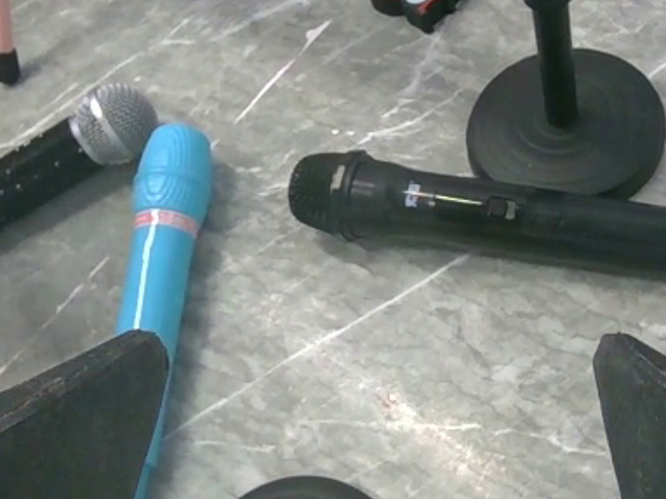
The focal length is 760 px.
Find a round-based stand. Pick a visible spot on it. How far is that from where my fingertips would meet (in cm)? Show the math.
Where the fingertips would meet: at (374, 350), depth ~ 14.9 cm
Round-based stand: at (592, 155), depth ~ 40.1 cm
Ahead = object depth - fingertip depth = 40.1 - 14.9 = 25.2 cm
Right of the fingertips ~ 10.6 cm
Down from the fingertips ~ -7.2 cm
Total distance = sqrt(ahead**2 + right**2 + down**2) = sqrt(25.2**2 + 10.6**2 + (-7.2)**2) = 28.3 cm
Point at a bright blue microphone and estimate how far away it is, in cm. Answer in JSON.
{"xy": [171, 181], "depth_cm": 43.6}
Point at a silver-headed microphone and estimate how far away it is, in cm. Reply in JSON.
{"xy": [99, 138], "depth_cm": 47.0}
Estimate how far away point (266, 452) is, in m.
0.387
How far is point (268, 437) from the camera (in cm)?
39.0
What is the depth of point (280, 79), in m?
0.510
